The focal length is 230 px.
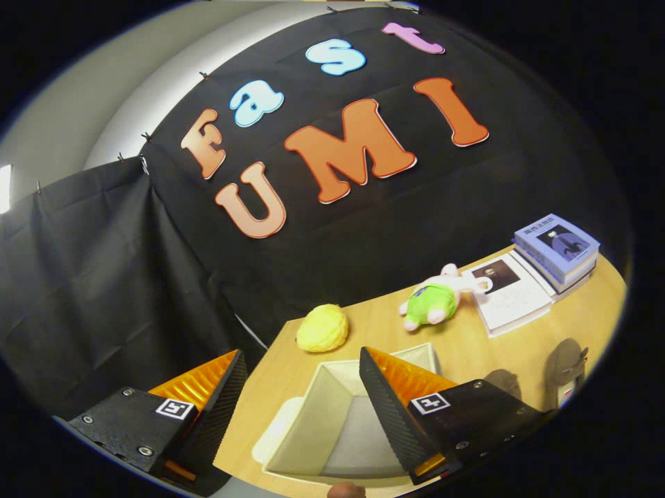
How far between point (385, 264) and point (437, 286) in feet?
1.157

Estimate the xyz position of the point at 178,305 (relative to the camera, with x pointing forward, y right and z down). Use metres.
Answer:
(0.802, -0.669, 0.284)

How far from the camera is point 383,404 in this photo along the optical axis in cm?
8.6

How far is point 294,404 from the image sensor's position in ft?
1.367

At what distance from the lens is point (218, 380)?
0.294 ft

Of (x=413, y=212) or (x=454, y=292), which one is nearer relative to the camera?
(x=454, y=292)

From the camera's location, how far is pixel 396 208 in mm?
718

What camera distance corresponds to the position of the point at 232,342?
90.1 cm

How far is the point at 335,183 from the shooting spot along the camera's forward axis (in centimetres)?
73.1

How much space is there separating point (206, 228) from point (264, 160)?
18.36 inches

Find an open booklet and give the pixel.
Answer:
(510, 293)

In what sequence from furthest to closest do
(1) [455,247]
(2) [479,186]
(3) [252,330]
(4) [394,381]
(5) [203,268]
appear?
(3) [252,330]
(5) [203,268]
(1) [455,247]
(2) [479,186]
(4) [394,381]

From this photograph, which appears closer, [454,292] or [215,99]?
[454,292]

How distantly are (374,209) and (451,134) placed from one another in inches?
16.26

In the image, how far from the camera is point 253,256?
922 millimetres

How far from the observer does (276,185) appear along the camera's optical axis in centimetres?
77.9

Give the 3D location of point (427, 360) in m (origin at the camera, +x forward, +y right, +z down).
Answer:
(0.276, 0.146, 0.184)

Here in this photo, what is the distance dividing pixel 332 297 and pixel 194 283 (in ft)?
2.030
